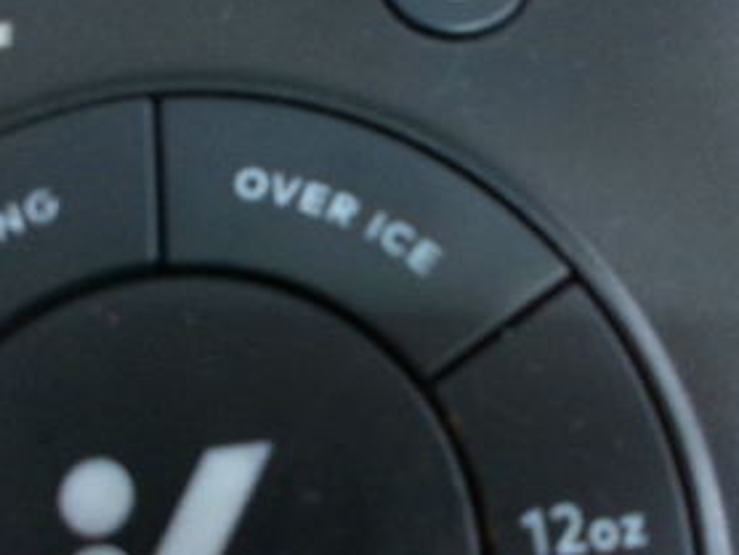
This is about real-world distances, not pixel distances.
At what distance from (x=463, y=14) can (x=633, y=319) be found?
0.027m

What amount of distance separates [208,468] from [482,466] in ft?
0.058

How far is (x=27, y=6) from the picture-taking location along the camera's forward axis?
0.064 meters

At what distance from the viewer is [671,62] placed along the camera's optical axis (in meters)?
0.062

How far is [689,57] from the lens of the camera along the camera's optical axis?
6.2 cm

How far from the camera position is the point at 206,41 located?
0.063 meters

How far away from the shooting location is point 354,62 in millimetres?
62

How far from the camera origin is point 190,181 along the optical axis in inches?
2.30

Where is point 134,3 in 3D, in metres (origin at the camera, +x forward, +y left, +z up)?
(0.064, 0.018, 0.021)

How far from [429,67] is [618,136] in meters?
0.015

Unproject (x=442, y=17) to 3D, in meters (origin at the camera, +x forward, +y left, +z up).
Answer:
(0.063, -0.006, 0.020)

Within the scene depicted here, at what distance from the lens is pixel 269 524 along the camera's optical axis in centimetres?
5.2

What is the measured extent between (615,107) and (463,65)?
12mm

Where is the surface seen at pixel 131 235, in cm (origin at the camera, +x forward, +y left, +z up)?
(5.7, 1.7, 0.3)

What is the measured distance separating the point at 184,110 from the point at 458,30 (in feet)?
0.071

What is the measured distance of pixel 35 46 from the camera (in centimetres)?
6.3

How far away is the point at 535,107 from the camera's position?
61mm
